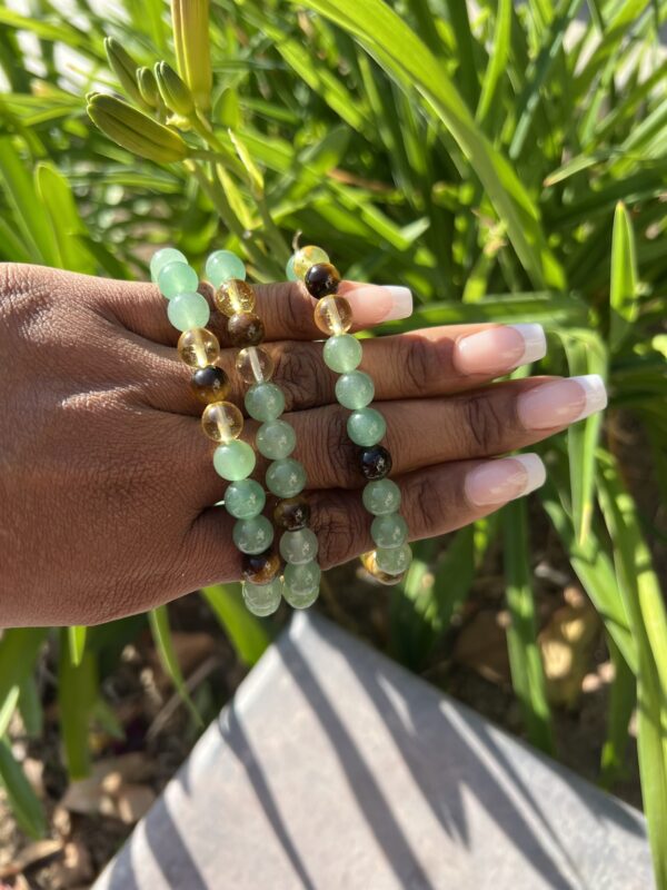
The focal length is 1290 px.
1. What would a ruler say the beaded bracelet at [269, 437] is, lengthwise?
Roughly 7.3 centimeters
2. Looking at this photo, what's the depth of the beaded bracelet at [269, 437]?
Roughly 25.4 centimeters
